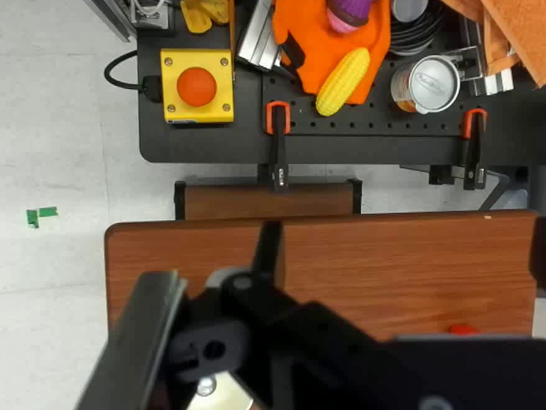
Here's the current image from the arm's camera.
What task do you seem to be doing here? Unclear; nothing is visibly being handled.
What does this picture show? It shows a view from above of a black work surface holding assorted objects, next to a brown wood-look tabletop, with dark gripper parts in the foreground.
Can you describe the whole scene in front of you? A black surface along the top holds a yellow box with a round orange-red button, a toy-like ear of corn, a can, orange cloth and other odds and ends, with two black and orange clamps at its front edge. Below it is a brown wood-look surface, partly hidden by dark, blurry gripper parts. The floor is pale, with small bits of green on it at the left.
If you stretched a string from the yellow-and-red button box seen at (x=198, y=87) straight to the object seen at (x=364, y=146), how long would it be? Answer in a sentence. The yellow-and-red button box seen at (x=198, y=87) and the object seen at (x=364, y=146) are 223 millimeters apart.
